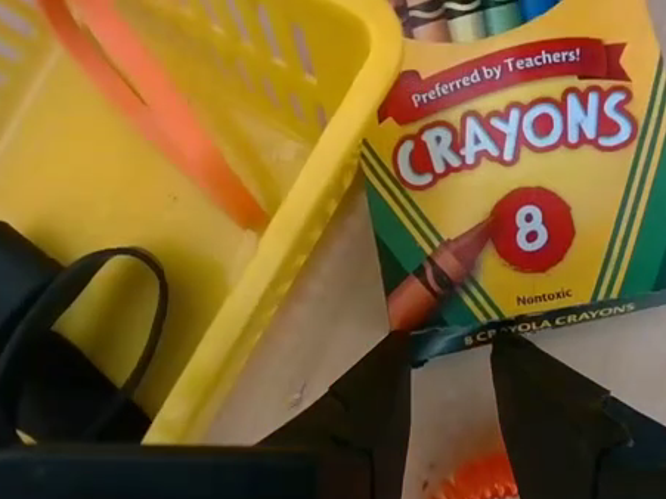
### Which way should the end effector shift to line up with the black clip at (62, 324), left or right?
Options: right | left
left

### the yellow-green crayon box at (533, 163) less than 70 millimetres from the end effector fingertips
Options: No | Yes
Yes

